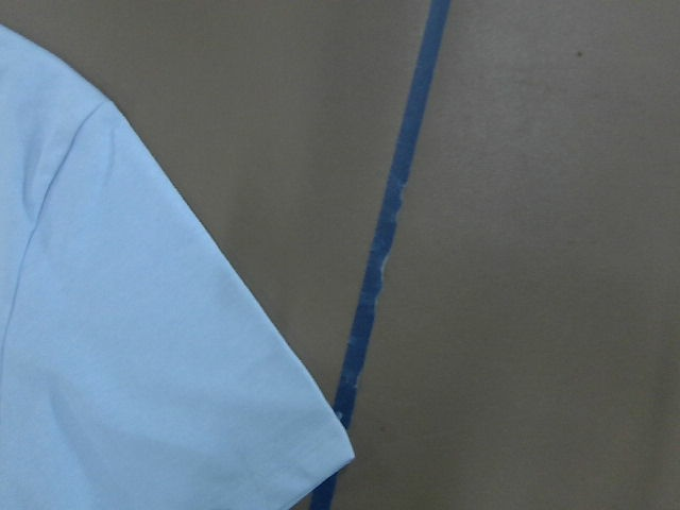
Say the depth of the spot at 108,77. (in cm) roughly 28.1 cm
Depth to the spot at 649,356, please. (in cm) roughly 23.1 cm
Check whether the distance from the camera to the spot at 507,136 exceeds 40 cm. no
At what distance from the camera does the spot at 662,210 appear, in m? roughly 0.239 m
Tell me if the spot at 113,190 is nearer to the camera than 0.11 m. no
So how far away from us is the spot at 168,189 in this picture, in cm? roughly 26.4 cm
